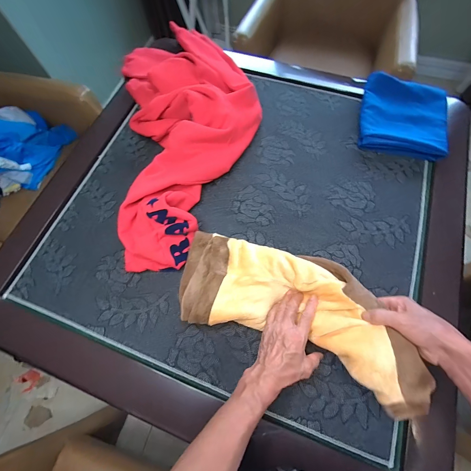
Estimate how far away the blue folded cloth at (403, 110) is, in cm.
61.9
